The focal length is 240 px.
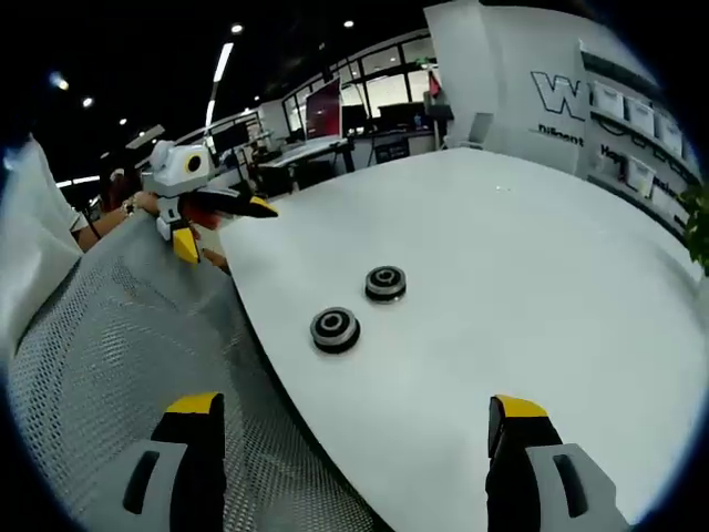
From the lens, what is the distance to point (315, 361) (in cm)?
19.4

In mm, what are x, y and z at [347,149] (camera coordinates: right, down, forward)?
(-38, -508, 787)

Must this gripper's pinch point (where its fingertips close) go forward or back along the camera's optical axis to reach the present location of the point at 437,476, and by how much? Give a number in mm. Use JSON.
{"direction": "back", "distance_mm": 19}

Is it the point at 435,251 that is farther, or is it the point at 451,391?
the point at 435,251

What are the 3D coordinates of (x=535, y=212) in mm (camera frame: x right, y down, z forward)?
(349, -138, 346)

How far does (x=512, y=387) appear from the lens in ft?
0.46

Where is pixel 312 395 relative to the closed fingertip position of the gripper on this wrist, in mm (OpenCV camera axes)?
(-39, 28, 44)

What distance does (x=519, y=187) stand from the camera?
455 mm

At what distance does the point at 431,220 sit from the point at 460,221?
0.05 meters

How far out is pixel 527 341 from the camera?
166 millimetres

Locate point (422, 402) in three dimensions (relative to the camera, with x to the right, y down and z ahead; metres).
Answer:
(0.048, 0.088, 0.151)

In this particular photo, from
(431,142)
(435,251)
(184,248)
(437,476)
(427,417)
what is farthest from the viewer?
(431,142)

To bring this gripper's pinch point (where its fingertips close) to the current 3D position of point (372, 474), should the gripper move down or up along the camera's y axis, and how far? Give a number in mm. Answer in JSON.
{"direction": "down", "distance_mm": 64}

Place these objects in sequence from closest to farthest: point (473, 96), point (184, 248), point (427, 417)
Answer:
point (427, 417) → point (184, 248) → point (473, 96)

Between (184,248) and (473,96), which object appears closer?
(184,248)

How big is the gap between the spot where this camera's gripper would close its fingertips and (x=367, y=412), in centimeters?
4.4

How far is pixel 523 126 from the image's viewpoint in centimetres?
129.1

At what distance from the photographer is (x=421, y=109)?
2076 mm

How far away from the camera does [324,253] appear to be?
1.077 ft

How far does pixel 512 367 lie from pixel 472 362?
37 mm

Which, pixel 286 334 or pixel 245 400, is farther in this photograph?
pixel 286 334

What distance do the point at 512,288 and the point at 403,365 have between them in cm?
15.2

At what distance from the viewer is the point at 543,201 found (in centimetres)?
38.7

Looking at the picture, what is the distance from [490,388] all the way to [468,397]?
0.066 feet

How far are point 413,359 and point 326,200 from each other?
1.401ft

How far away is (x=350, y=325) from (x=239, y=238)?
35.6 centimetres

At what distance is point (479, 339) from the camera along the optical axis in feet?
0.60
